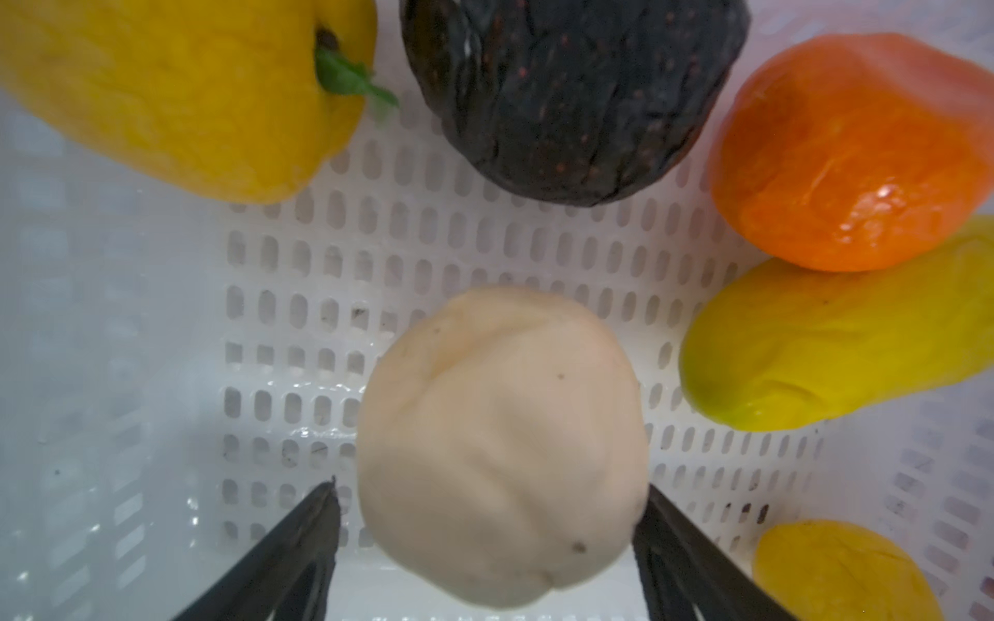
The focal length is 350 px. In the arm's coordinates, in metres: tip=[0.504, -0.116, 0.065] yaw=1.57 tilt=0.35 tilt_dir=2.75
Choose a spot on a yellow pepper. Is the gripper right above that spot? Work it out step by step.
Yellow pepper: pixel (177, 91)
Spot straight below the gripper: (485, 508)
Offset right in the image ≈ -0.050 m
Offset up in the image ≈ 0.086 m
Image right, in the arm's axes = (cos(yaw), sin(yaw)) = (cos(1.57), sin(1.57)) = (0.001, 1.000)
Image up, in the arm's axes = (-sin(yaw), cos(yaw)) = (-1.000, 0.001)
Move = offset right × image right + offset up × image up = -0.050 × (0.001, 1.000) + 0.086 × (-1.000, 0.001) = (-0.086, -0.050) m
Goal = tip + move = (0.504, -0.116) + (-0.086, -0.050) = (0.418, -0.166) m
Distance to move = √((-0.086)² + (-0.050)²) = 0.099 m
Lined up (within 0.02 m)? 0.099 ≥ 0.02, so no
